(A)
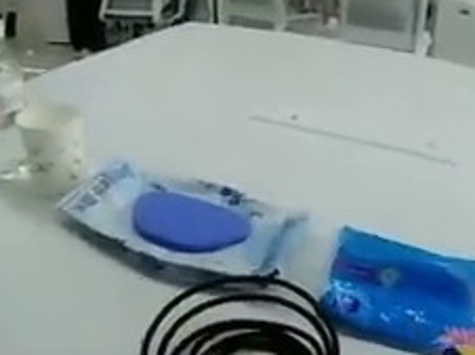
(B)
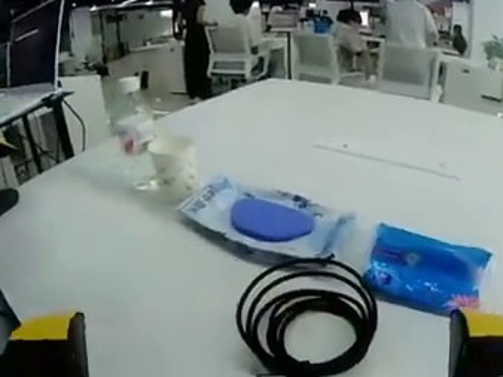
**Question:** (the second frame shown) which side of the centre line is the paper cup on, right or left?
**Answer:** left

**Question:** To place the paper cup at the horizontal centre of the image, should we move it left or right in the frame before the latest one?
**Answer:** right

